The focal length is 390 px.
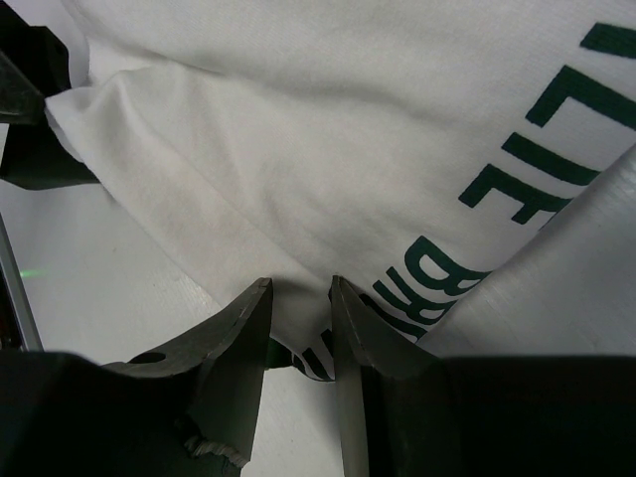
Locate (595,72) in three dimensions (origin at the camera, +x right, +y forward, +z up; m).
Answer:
(0.058, 0.080, 0.036)

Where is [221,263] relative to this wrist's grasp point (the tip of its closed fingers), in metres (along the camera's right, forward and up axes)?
(-0.034, 0.011, 0.009)

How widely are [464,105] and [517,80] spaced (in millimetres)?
12

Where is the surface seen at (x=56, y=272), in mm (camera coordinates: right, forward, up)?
(-248, 364, -27)

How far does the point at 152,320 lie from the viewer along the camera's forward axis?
259mm

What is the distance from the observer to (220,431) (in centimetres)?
7.4

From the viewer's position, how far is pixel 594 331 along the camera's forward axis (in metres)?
0.108

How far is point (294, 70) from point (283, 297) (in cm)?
8.2

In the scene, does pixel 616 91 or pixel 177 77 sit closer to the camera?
pixel 616 91

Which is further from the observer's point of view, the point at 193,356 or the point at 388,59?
the point at 388,59

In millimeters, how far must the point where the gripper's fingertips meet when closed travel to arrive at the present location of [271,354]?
35

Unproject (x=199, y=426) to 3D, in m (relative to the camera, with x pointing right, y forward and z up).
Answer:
(-0.019, 0.061, -0.029)

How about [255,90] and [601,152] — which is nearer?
[601,152]

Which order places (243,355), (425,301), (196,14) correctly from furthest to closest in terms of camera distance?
(196,14), (425,301), (243,355)

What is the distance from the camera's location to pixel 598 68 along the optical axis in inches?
3.14

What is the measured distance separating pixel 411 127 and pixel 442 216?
2.6cm

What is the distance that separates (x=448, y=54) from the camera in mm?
93

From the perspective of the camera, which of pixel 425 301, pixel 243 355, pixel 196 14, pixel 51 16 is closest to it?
pixel 243 355

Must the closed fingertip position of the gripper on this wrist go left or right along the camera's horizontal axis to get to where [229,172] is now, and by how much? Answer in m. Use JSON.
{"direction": "left", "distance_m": 0.028}

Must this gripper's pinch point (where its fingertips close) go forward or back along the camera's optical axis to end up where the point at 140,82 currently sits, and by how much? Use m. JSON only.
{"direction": "forward", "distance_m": 0.022}

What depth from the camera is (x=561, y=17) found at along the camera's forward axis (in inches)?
3.17

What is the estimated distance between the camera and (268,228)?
14.6 centimetres

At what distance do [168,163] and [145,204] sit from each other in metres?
0.020

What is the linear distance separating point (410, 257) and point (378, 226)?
1.4 centimetres

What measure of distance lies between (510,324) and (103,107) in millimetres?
182

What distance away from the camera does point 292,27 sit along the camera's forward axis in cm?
11.7

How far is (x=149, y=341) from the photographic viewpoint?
0.262m
